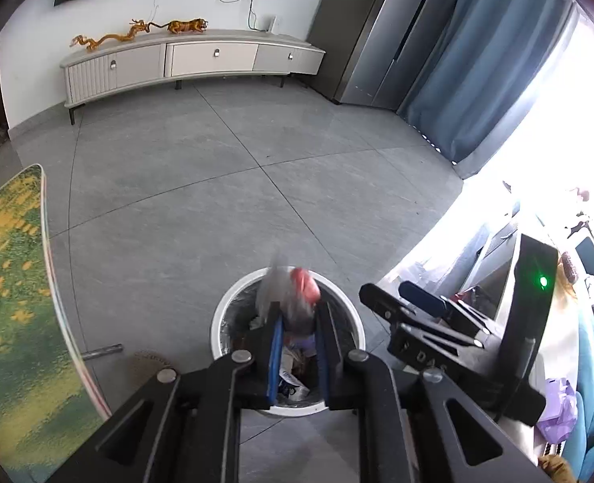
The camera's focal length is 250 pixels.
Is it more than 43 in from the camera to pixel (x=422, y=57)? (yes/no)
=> yes
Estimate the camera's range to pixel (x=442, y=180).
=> 60 in
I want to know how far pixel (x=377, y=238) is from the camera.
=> 37 in
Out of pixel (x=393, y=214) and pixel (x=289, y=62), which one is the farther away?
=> pixel (x=289, y=62)
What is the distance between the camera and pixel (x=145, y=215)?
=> 27 in
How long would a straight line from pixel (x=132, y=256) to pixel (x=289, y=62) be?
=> 65 in
